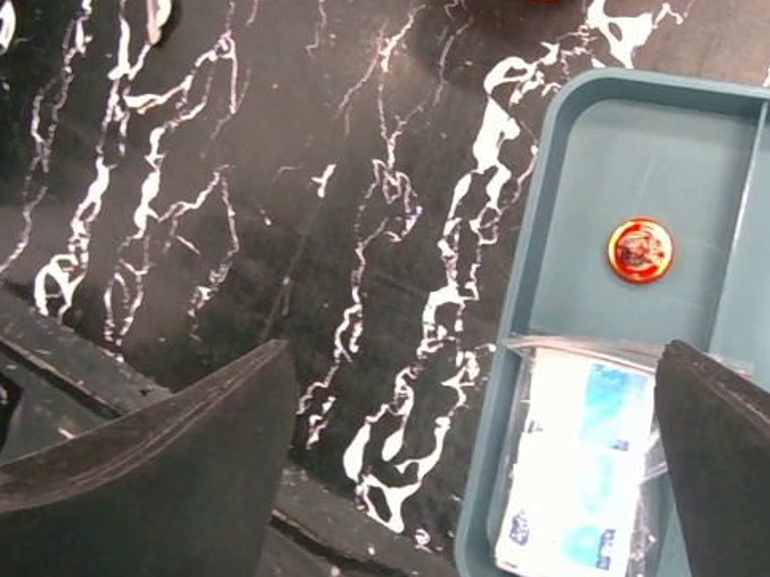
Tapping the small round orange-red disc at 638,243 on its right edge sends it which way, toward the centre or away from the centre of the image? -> toward the centre
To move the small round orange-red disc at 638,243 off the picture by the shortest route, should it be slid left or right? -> right
